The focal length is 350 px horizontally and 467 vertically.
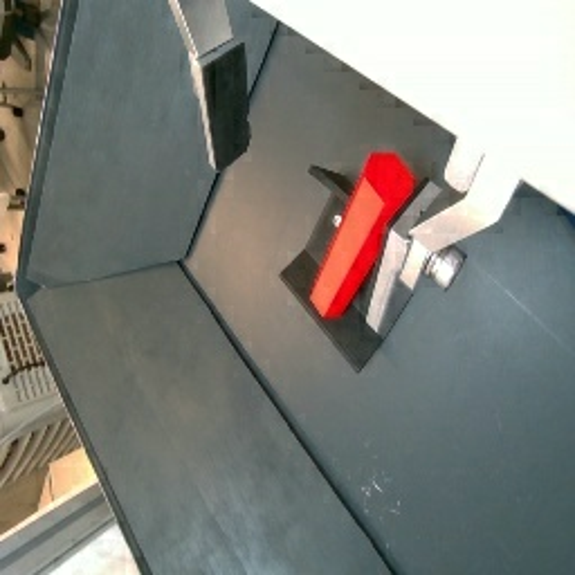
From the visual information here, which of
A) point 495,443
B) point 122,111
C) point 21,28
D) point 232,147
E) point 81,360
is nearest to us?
point 232,147

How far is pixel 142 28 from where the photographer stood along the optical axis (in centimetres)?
40.4

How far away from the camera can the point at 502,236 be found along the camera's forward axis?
1.024ft

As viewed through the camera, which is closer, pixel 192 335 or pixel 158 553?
pixel 158 553

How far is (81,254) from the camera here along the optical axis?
518 mm

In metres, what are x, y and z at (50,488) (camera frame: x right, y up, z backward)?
(-1.688, -1.106, -2.541)

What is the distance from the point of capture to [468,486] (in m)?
0.343

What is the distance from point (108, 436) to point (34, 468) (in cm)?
106.5

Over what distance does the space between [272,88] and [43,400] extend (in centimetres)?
99.0

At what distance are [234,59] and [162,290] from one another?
0.419 m

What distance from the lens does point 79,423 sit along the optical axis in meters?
0.460

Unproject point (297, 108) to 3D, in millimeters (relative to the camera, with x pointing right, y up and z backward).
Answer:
(20, 158, -413)

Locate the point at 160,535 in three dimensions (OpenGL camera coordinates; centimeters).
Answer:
(-14.0, -21.7, -40.5)

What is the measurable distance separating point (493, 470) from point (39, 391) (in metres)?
1.133

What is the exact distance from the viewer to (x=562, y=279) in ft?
0.955

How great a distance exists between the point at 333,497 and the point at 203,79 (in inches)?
15.02

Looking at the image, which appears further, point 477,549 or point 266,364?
point 266,364

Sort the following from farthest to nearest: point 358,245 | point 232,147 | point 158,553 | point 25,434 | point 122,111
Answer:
point 25,434, point 122,111, point 158,553, point 358,245, point 232,147

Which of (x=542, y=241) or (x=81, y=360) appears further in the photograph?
(x=81, y=360)

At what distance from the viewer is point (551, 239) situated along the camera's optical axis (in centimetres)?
29.3

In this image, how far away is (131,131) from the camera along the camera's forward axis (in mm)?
451

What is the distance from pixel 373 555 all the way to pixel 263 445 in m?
0.155

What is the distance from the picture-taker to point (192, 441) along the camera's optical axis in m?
0.442
